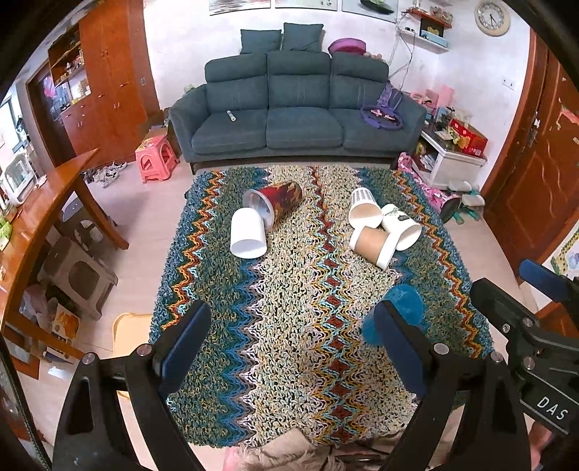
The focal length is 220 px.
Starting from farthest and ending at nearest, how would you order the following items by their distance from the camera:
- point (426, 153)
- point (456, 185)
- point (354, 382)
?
1. point (426, 153)
2. point (456, 185)
3. point (354, 382)

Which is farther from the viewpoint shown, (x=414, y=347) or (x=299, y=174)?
(x=299, y=174)

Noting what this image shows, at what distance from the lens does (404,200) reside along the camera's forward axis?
0.54 meters

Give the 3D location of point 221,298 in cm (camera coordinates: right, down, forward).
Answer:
(-12.0, 9.7, 36.4)

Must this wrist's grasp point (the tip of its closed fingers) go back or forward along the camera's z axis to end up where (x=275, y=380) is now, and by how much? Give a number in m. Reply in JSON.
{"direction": "forward", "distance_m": 0.150}

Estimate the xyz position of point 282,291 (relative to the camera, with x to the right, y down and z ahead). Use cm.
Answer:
(-1.5, 8.4, 37.6)

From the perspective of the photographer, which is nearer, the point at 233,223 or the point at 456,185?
the point at 233,223

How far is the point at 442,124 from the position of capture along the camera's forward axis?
1.62 meters

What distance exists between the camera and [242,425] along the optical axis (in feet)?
0.77

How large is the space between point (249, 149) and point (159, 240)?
35.81 inches

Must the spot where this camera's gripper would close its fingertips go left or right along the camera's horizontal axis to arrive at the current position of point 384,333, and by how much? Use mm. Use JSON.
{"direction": "right", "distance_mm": 46}

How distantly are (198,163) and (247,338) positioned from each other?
174.2 cm

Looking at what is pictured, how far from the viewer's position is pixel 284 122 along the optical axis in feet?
5.09

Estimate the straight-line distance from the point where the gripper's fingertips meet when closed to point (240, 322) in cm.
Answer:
24.3

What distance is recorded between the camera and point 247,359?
0.987 ft

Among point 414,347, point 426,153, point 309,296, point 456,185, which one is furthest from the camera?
point 426,153

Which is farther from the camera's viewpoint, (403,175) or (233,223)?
(403,175)

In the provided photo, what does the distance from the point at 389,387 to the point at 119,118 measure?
9.286 feet

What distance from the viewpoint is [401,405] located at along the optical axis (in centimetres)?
24.2

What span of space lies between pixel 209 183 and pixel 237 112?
5.005ft

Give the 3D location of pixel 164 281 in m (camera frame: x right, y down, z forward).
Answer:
(-0.245, 0.076, 0.377)

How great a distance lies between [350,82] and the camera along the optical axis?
1.60m

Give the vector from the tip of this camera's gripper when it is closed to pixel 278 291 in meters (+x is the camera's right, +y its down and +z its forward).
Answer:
(-0.020, 0.050, 0.245)

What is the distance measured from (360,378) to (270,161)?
5.346 feet

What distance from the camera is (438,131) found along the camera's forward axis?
58.06 inches

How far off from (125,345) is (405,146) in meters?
2.08

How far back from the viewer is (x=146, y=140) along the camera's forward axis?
1.59m
